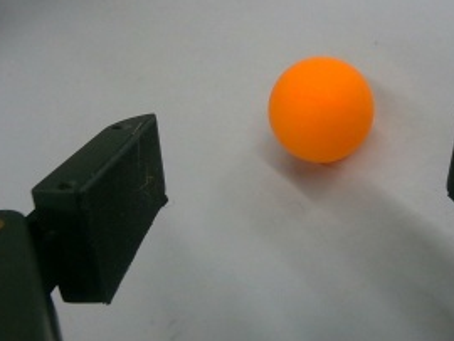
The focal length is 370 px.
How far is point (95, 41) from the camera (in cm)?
23.9
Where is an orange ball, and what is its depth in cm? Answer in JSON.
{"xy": [322, 104], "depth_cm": 12.6}
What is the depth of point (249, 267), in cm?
13.5
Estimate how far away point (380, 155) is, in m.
0.145
